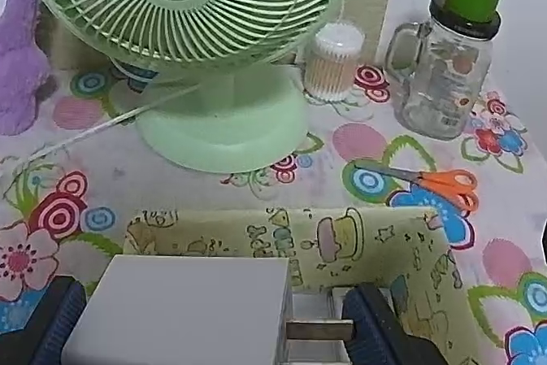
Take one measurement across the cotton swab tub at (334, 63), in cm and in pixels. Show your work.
True size: about 8.6 cm
Edge pixels: (319, 99), (342, 22)
Apparent size = sqrt((342 - 319)^2 + (99 - 22)^2) = 80 px
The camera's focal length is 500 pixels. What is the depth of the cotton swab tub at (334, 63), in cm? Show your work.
Distance = focal length * true size / apparent size = 500 * 8.6 / 80 = 53.8 cm
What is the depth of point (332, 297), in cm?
34.1
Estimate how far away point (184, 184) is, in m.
0.442
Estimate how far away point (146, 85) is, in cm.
52.1
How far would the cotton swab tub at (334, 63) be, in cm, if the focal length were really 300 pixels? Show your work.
Distance = focal length * true size / apparent size = 300 * 8.6 / 80 = 32.2 cm
